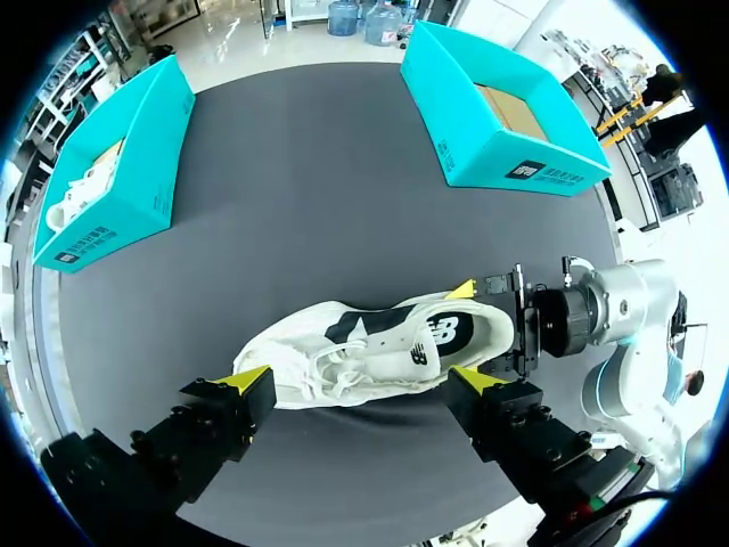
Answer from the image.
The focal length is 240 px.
the shoe at pixel (376, 331) further than 10 in from cam
(yes/no)
No.
In three-dimensional space, how far apart are the shoe at pixel (376, 331) and point (450, 268)? Answer in a sentence.
The distance of the shoe at pixel (376, 331) from point (450, 268) is about 6.4 in.
How far into the scene is point (386, 73), counting from the camera? Tell me briefly.
The depth of point (386, 73) is 13.7 in.
Work out how far point (336, 441) is from point (346, 474). Answer in a sentence.
Measured in 3D, the distance from point (336, 441) to point (346, 474) is 2.5 in.
Now find how far point (250, 280) is from point (496, 177). Tell me briefly.
As the crow flies, point (496, 177) to point (250, 280) is 14.6 in.
How far does point (250, 280) lie from the point of view of this shot? Tell me briefly.
The scene depth at point (250, 280) is 10.9 in.
Let me know the depth of point (320, 101). Answer in a sentence.
In this image, the depth of point (320, 101) is roughly 12.6 in.
what is distance of point (496, 177) to the camera
Answer in a sentence.
From where the picture was taken, point (496, 177) is about 11.6 in away.
